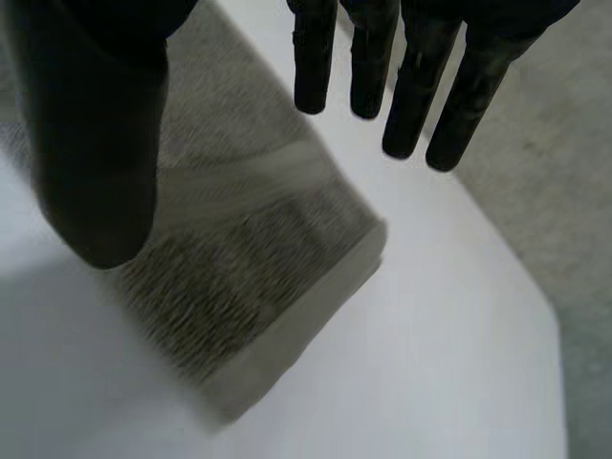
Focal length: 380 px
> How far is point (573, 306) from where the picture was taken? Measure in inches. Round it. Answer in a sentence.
The camera is separated from point (573, 306) by 22 inches.
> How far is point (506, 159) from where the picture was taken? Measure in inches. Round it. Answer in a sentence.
The camera is separated from point (506, 159) by 22 inches.
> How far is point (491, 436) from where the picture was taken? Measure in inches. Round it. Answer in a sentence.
The camera is separated from point (491, 436) by 11 inches.
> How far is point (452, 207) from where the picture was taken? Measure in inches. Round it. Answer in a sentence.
The camera is separated from point (452, 207) by 20 inches.
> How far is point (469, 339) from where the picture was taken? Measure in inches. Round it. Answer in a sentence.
The camera is separated from point (469, 339) by 13 inches.
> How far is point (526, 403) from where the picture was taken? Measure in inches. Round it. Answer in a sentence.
The camera is separated from point (526, 403) by 14 inches.
